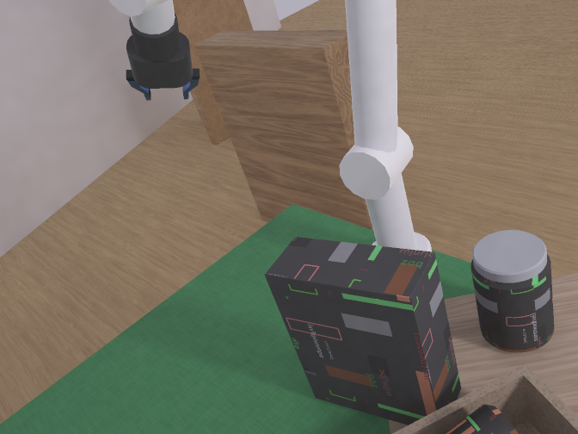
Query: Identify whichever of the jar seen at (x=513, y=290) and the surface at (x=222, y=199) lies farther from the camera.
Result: surface at (x=222, y=199)
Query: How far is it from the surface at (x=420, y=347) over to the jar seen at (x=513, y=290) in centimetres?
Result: 14.4
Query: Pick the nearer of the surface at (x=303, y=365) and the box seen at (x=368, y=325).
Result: box seen at (x=368, y=325)
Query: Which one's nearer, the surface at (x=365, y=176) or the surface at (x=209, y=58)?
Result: surface at (x=365, y=176)
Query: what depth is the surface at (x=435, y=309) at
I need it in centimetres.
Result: 54.4
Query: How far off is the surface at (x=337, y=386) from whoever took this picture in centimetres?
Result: 64.3
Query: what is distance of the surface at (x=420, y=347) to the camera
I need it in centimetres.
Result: 52.3
